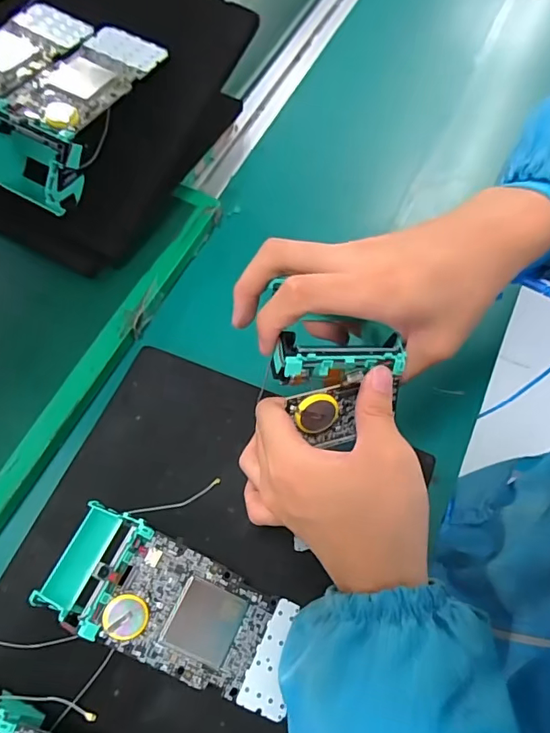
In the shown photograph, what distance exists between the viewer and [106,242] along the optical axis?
429 millimetres

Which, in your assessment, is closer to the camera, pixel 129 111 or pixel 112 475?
pixel 112 475

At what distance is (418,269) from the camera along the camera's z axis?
0.804 ft

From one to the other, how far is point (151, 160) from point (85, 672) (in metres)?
0.40

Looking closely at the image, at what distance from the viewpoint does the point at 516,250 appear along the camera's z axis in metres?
0.25

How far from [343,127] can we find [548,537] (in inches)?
26.83

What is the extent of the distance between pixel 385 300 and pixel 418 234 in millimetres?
45

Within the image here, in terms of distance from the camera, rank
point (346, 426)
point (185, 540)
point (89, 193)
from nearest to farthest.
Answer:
point (346, 426) < point (185, 540) < point (89, 193)

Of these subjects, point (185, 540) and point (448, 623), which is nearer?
point (448, 623)

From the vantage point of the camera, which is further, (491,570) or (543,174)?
(491,570)

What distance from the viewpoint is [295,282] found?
0.24 m

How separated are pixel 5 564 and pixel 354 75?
76.6 cm

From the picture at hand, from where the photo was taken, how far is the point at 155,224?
45.8 centimetres

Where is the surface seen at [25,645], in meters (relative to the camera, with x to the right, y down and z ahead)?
(-0.160, 0.180, 0.291)

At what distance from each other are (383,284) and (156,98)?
308mm

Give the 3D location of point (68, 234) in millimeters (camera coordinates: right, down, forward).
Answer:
(-172, -106, 425)

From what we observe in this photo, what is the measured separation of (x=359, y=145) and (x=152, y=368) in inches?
23.70

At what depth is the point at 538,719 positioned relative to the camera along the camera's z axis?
9.47 inches

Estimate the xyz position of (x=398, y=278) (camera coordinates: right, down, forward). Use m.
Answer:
(0.061, -0.041, 0.244)

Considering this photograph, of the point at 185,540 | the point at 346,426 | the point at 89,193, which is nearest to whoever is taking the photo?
the point at 346,426

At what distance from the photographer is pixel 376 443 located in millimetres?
229

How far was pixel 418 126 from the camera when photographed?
850mm

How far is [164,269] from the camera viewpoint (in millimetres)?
436
